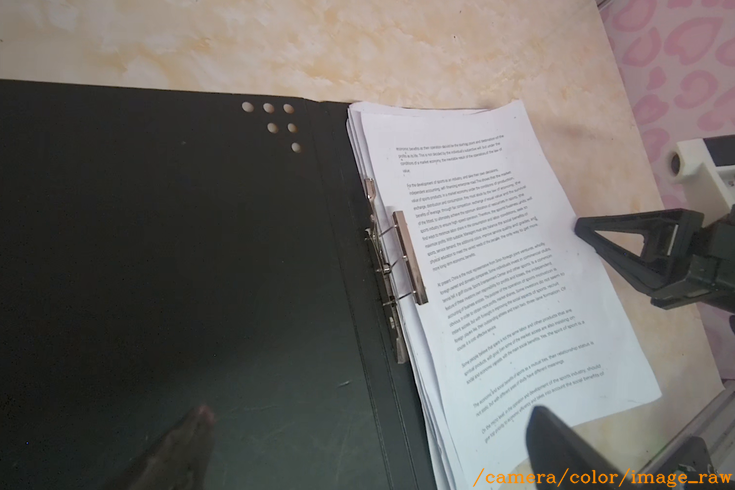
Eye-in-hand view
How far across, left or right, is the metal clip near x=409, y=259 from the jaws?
3.4cm to the right.

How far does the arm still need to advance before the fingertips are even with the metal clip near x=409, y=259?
15.3cm.

